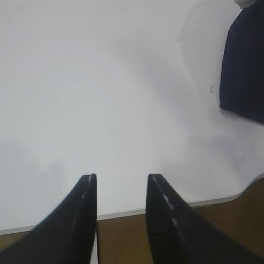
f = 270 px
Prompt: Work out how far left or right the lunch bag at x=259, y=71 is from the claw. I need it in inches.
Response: right by 7.3 inches

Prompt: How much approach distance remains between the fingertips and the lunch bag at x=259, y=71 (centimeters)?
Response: 26.5 centimeters

